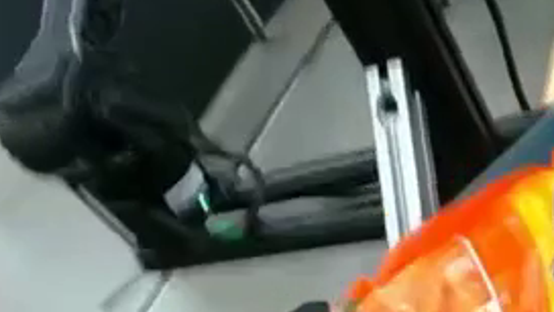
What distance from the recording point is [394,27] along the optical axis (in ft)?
0.952

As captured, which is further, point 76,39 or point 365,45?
point 76,39

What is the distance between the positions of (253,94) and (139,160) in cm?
262.2

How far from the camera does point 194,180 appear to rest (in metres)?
0.495

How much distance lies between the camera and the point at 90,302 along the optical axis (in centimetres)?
228.3

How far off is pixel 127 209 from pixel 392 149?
23.9cm

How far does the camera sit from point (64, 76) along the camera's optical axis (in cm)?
45.2

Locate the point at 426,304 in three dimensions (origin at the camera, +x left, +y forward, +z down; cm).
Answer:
(-4.7, 20.1, 4.7)

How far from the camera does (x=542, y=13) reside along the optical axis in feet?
7.040

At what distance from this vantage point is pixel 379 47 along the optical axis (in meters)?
0.298

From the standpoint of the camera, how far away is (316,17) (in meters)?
3.434

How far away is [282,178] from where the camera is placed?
19.29 inches

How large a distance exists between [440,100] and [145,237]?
0.876 feet

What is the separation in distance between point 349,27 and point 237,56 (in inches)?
121.80

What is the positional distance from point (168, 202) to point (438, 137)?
23.1 cm

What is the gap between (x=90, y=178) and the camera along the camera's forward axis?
0.463 m

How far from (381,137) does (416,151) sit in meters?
0.018

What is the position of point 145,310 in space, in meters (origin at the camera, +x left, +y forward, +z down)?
(0.387, 2.092, 0.472)

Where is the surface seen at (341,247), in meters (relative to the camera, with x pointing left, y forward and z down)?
(-0.041, 0.417, 0.058)
